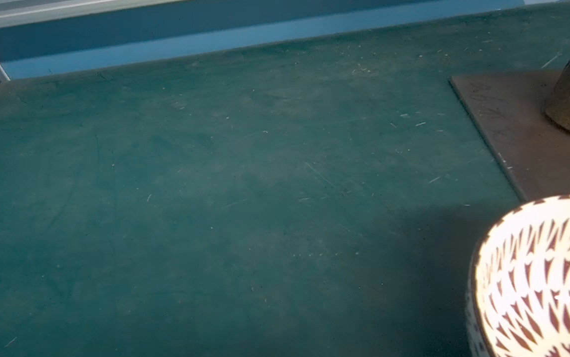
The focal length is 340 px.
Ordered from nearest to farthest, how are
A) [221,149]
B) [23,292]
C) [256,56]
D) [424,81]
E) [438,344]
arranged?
[438,344] → [23,292] → [221,149] → [424,81] → [256,56]

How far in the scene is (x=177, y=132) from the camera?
281mm

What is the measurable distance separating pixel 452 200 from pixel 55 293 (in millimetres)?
250

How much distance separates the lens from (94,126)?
0.958 feet

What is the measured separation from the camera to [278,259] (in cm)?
19.7

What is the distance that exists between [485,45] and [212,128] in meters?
0.273

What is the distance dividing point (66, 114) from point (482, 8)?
0.462 metres

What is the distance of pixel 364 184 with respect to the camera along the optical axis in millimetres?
234

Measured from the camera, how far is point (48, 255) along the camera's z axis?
8.00 inches

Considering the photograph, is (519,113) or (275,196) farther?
(519,113)

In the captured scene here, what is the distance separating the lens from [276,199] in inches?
8.97

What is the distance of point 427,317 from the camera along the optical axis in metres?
0.173

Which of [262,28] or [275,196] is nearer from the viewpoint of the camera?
[275,196]

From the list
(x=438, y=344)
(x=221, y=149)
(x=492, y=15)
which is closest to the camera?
(x=438, y=344)

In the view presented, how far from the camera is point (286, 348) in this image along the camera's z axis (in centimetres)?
16.4

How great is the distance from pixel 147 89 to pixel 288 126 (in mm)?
154

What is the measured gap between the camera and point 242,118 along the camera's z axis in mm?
289

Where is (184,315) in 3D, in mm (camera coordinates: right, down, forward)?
(-55, 70, 176)

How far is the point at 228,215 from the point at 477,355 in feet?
0.481

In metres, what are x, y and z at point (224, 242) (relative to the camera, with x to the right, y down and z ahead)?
(-0.039, 0.038, 0.206)

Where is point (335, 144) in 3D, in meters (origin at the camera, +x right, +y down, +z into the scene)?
(0.037, -0.023, 0.261)

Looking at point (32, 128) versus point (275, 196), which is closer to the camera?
point (275, 196)

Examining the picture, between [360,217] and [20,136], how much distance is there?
30.4 cm
